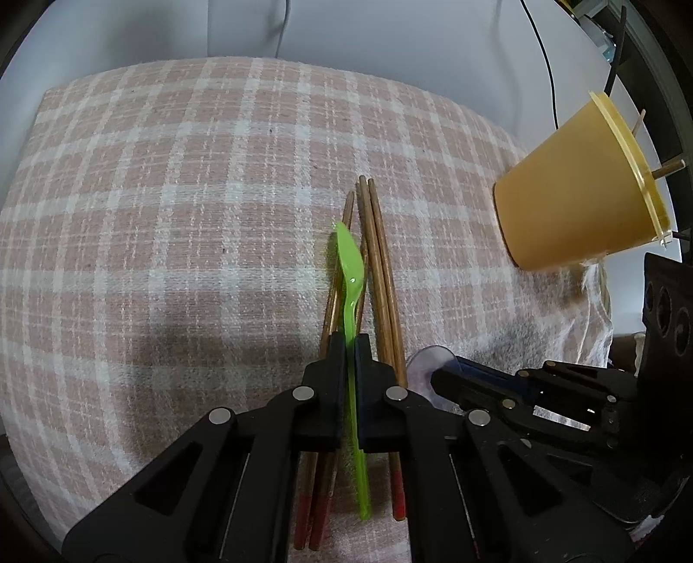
Query: Can the camera see the green spoon right now?
Result: Yes
Query: How far apart are the point at (142, 359) and the chopsticks at (381, 268) in real space, point to point in mm?
Result: 148mm
